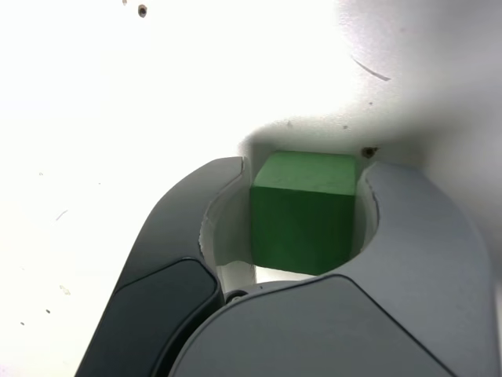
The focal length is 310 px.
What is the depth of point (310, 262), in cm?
11.9
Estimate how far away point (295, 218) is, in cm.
11.4
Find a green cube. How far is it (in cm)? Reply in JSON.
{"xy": [302, 192], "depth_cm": 11.1}
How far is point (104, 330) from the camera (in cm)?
6.2
